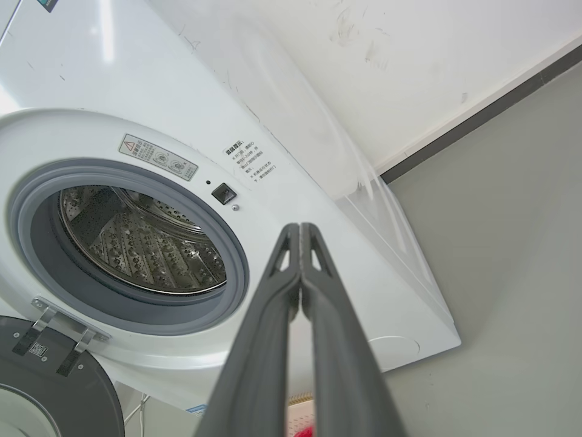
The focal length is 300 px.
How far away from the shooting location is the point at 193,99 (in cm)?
27.7

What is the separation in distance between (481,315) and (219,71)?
1.919ft

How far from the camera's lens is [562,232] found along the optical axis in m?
0.528

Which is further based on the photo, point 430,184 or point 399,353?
point 430,184

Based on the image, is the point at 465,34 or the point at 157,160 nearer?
the point at 157,160

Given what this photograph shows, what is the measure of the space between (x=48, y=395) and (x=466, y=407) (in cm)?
66.8

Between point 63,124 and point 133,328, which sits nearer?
point 63,124

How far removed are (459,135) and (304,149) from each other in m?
0.731

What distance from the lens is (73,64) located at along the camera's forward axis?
0.264 metres

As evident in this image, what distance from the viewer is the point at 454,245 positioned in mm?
677

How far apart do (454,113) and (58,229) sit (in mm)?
982

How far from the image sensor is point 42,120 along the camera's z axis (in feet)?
1.019

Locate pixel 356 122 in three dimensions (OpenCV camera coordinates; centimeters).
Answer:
(19.4, -28.7, 88.6)

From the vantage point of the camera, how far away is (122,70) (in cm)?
26.5

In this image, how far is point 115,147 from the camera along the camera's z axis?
33.1 centimetres

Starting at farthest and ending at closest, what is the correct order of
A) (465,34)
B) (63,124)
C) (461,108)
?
(461,108) > (465,34) > (63,124)

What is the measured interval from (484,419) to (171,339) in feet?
1.752

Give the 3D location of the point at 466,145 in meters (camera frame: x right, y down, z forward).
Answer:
(0.510, -0.211, 0.853)

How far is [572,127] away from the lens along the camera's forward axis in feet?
2.129

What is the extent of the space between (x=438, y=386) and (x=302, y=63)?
0.805 meters

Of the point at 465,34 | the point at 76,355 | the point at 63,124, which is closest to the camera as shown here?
the point at 63,124

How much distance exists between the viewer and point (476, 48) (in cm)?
74.8

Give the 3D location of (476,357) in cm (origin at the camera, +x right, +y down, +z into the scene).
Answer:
(31.6, 23.7, 49.8)
